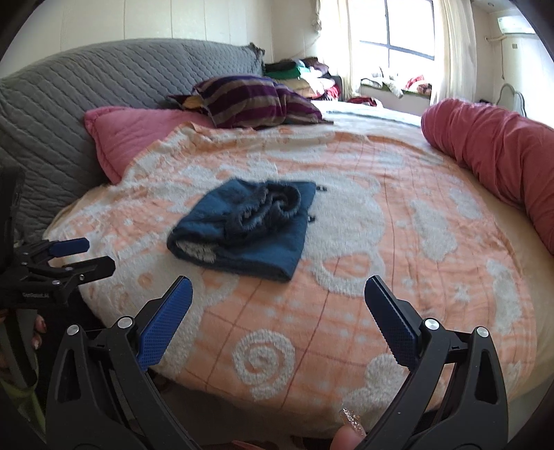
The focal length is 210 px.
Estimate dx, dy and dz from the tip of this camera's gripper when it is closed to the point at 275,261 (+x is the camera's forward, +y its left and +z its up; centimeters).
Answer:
(12.0, 0.4, -1.1)

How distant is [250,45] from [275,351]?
7.414 ft

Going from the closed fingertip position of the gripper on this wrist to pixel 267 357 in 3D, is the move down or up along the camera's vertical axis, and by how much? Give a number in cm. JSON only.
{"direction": "down", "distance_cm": 9.7}

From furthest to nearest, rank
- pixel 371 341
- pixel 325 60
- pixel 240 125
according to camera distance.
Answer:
pixel 325 60 > pixel 240 125 > pixel 371 341

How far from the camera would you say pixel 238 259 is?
259 mm

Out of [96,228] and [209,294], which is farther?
[96,228]

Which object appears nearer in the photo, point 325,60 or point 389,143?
point 389,143

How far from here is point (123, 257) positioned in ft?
0.933

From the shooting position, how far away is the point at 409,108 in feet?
7.030

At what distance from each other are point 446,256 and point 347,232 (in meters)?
0.174

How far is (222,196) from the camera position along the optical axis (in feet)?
1.176

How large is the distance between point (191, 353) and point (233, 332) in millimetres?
55

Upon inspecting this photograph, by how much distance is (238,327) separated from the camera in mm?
202

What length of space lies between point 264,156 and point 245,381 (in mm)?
561

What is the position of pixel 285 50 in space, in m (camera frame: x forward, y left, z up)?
(2.174, -0.116, 2.282)

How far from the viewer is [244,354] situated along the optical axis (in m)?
0.181

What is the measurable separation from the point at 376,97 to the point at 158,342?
10.050 feet

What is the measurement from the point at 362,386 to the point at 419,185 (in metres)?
0.484

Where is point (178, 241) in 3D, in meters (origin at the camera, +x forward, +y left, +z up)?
(0.279, 0.140, -0.029)

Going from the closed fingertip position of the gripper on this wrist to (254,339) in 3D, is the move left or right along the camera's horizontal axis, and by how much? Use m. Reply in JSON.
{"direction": "left", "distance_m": 0.024}

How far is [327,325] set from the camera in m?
0.197

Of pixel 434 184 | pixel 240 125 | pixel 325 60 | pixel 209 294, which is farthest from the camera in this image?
pixel 325 60

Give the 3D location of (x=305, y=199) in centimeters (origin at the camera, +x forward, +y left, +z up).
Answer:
(35.8, -4.8, 3.7)

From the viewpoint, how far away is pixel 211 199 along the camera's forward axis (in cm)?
34.0

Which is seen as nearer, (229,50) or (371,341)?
(371,341)

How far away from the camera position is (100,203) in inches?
16.76

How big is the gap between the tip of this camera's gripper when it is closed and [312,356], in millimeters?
109
